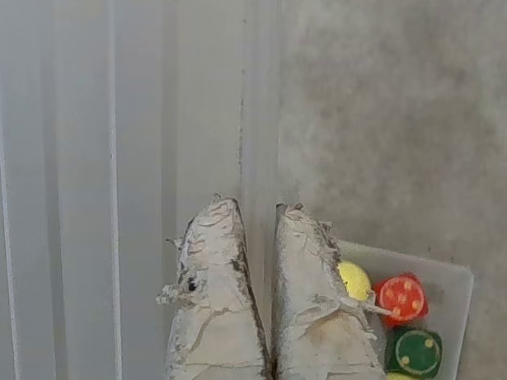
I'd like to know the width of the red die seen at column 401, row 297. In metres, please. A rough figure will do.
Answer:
0.05
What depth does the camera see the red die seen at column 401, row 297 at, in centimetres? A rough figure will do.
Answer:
58
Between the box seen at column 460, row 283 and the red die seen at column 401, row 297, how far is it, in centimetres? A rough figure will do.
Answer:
6
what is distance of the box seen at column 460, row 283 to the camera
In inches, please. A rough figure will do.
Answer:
22
